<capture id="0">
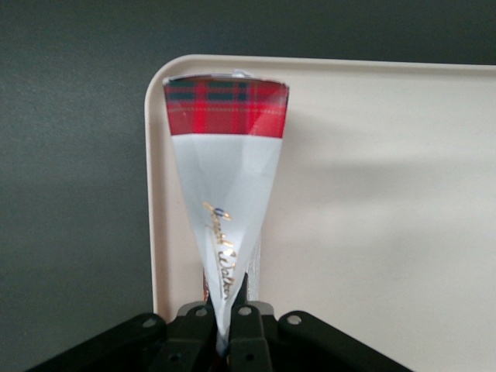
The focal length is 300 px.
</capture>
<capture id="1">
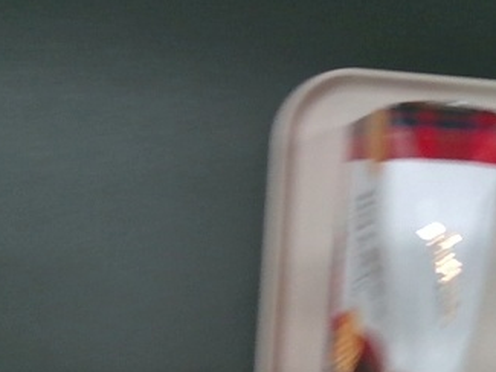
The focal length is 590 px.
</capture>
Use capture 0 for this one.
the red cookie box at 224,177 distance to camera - 116 millimeters
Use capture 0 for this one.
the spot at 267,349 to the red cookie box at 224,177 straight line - 61 millimeters
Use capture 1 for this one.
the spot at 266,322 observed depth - 294 millimeters
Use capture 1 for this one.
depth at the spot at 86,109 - 302 millimeters
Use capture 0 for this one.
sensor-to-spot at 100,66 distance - 200 millimeters
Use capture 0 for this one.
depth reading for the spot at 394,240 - 237 millimeters
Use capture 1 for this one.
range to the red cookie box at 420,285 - 172 millimeters
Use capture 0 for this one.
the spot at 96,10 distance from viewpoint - 195 millimeters
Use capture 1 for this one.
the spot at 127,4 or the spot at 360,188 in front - the spot at 360,188
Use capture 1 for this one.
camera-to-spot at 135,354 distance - 299 millimeters
